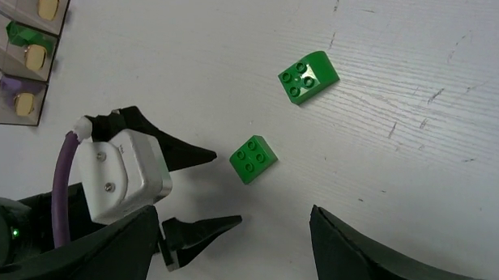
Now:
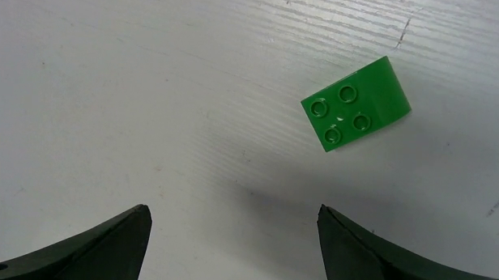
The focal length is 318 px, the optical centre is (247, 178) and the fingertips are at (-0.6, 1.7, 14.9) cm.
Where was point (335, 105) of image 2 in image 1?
[294, 74]
